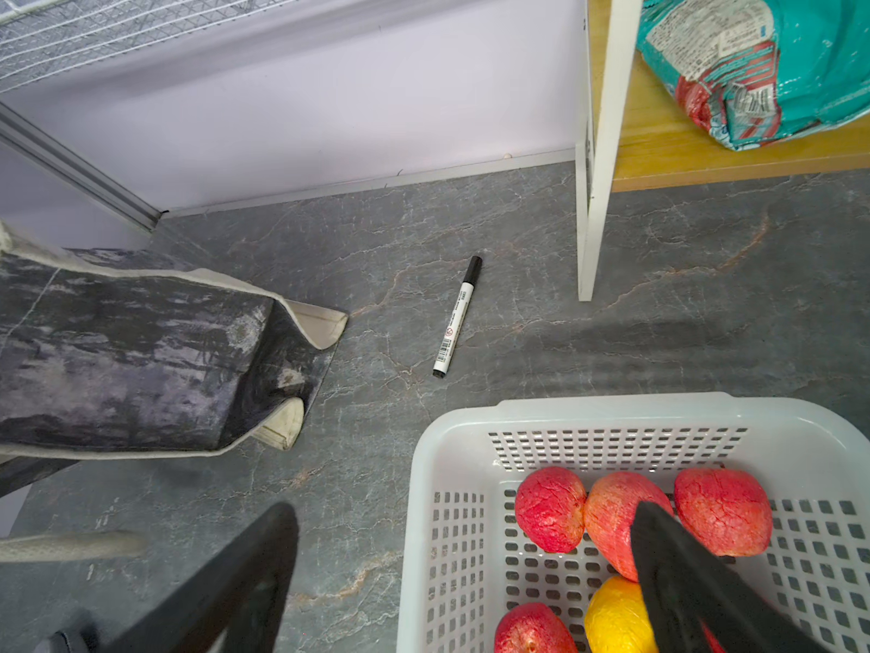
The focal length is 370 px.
Prompt: Moving sideways at a steady speed, the yellow fruit at pixel 619,631 would exit the picture slowest by heading which way, left or right?
Response: Left

Prompt: Would you agree or disagree with calling it a mistake to say the yellow fruit at pixel 619,631 is left of the gripper from the camera's view?
Response: Agree

